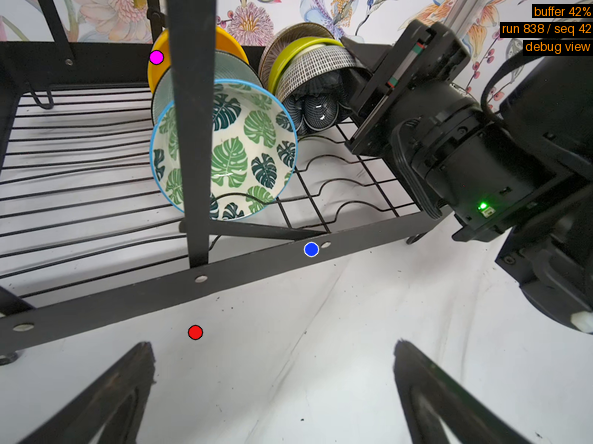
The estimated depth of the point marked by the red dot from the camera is 0.196 m.
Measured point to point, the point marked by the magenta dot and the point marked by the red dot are 0.244 m apart.
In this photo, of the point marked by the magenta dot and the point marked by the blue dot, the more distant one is the point marked by the magenta dot.
